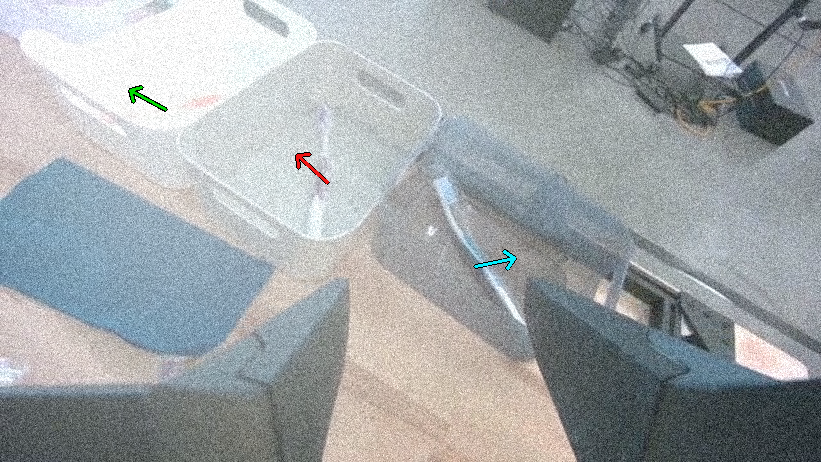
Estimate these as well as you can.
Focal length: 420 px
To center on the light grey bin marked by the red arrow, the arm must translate left.
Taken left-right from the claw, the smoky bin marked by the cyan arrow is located 91 mm right.
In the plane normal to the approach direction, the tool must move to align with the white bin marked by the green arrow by 271 mm left and 40 mm up.
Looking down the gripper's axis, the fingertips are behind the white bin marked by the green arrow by 310 mm.
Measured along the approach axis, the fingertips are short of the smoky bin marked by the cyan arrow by 276 mm.
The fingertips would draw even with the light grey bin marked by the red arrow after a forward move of 308 mm.
